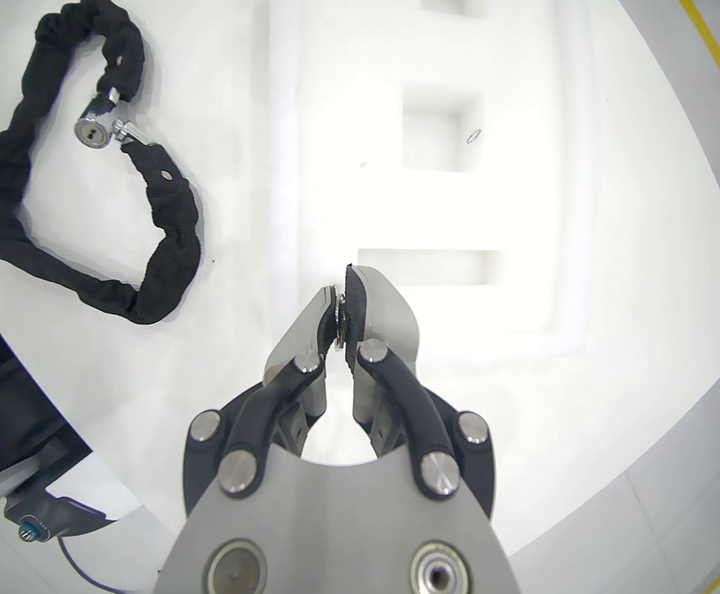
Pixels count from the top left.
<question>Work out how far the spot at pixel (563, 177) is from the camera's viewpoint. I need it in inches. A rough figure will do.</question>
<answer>7 inches</answer>
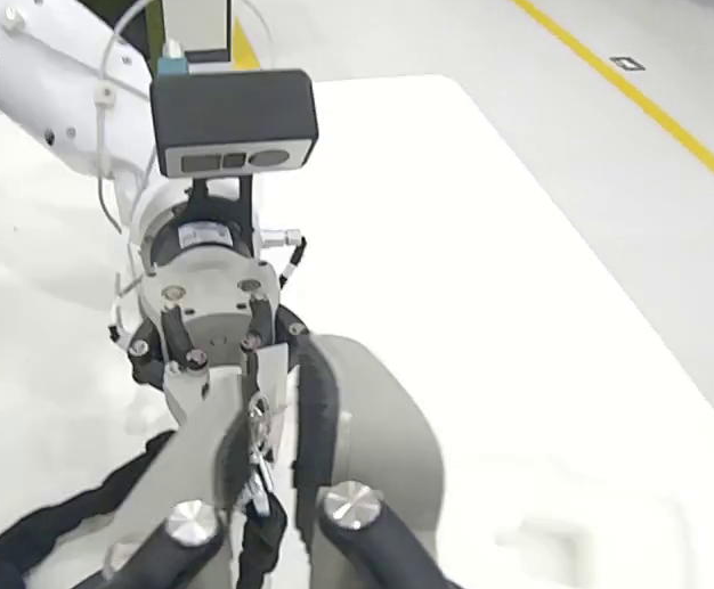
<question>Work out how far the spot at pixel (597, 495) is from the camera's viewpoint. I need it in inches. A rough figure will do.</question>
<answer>13 inches</answer>
